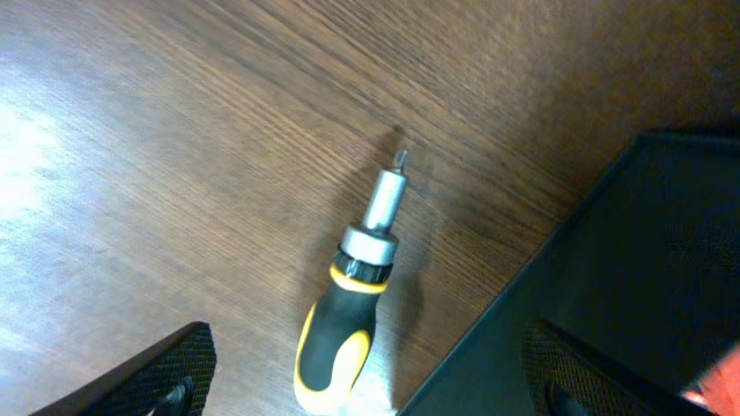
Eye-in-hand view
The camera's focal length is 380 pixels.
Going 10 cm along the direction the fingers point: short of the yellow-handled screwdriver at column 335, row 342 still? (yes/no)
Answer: No
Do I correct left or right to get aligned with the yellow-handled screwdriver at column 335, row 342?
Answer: Left
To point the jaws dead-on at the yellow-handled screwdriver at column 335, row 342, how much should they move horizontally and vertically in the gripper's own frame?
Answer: 1.3 cm to the left, 4.2 cm down
